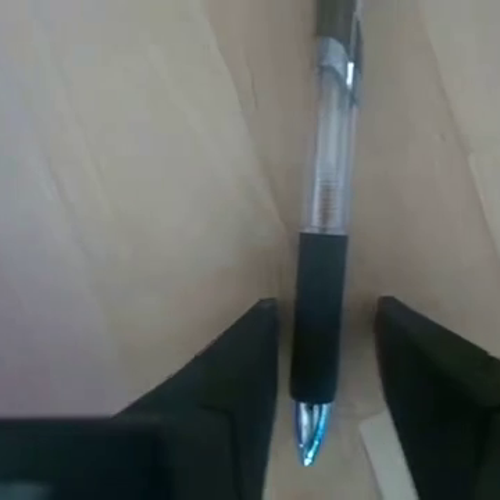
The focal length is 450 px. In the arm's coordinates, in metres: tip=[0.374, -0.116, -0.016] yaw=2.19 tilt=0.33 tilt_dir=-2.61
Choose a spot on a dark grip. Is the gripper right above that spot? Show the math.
Dark grip: at (313, 374)
Where the gripper would land: (326, 324)
Error right in the picture ~ -0.004 m
Error up in the picture ~ -0.008 m
Picture right, in the arm's axes = (cos(yaw), sin(yaw)) = (cos(2.19), sin(2.19)) = (-0.580, 0.814)
Picture up, in the arm's axes = (-sin(yaw), cos(yaw)) = (-0.814, -0.580)
Move = error right * picture right + error up * picture up = -0.004 * (-0.580, 0.814) + (-0.008) * (-0.814, -0.580) = (0.009, 0.001) m
Target = tip + move = (0.374, -0.116) + (0.009, 0.001) = (0.383, -0.115) m
Length of the move = sqrt(0.009**2 + 0.001**2) = 0.009 m
Lined up (within 0.02 m)? 0.009 < 0.02, so yes
